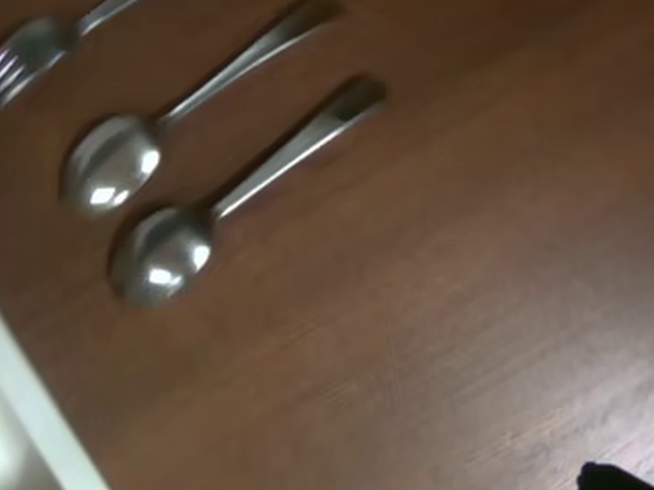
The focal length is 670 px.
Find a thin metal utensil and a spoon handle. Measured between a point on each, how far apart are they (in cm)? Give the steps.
Thin metal utensil: pixel (37, 46), depth: about 37.8 cm
Spoon handle: pixel (357, 99), depth: about 37.6 cm
Gap across the image: about 18.4 cm
Depth gap = 37.8 - 37.6 = 0.2 cm
Straight-line distance = sqrt(gap across the image^2 + depth gap^2) = sqrt(18.4^2 + 0.2^2) = 18.4 cm
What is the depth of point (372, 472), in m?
0.358
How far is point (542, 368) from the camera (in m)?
0.363
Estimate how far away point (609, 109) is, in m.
0.376
